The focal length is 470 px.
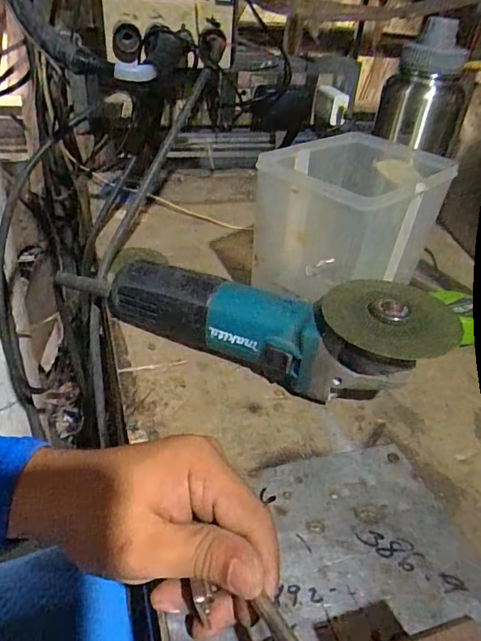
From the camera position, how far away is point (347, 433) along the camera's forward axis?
1.220 ft

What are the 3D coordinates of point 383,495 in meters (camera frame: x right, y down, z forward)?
(0.098, 0.120, 0.326)

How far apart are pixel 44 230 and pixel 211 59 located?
555mm

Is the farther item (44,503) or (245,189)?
(245,189)

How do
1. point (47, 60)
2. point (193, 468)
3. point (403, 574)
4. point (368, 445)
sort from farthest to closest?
point (47, 60) > point (368, 445) > point (403, 574) > point (193, 468)

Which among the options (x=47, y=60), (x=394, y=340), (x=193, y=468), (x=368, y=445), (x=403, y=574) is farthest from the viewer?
(x=47, y=60)

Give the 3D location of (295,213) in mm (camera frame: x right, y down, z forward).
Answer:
(47, -91, 406)

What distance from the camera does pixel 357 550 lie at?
0.291 metres

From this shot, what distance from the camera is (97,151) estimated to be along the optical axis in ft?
2.292

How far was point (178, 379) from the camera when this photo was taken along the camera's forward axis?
405mm

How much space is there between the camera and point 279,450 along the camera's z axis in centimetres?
35.2

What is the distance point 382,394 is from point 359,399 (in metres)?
0.022

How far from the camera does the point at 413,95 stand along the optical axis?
1.732 feet

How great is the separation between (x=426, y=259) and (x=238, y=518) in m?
0.438

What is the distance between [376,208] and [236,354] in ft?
0.534

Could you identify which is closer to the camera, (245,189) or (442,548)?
(442,548)

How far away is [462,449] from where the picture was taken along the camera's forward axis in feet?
1.205

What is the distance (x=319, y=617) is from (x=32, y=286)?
0.979 metres

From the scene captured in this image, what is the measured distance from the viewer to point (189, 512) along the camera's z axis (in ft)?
0.773

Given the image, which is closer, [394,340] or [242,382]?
[394,340]

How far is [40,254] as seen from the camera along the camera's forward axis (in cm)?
101.4

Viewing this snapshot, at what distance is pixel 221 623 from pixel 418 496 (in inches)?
6.45

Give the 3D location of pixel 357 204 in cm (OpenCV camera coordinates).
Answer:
(8.9, -8.9, 36.4)
